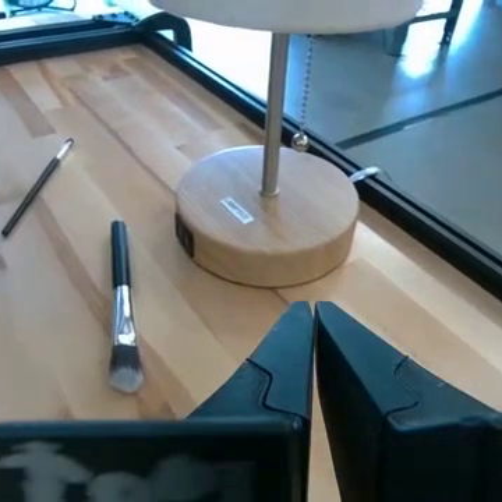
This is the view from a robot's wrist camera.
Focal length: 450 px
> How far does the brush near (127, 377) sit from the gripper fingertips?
171 mm.
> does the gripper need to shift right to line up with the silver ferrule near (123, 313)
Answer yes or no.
No.
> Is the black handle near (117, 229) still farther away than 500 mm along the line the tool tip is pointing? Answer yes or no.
No.
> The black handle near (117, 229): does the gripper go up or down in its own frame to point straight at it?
Down.
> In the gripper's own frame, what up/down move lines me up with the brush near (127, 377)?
96 mm down.
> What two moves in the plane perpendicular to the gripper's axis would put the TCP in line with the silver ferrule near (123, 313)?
106 mm left and 80 mm down.
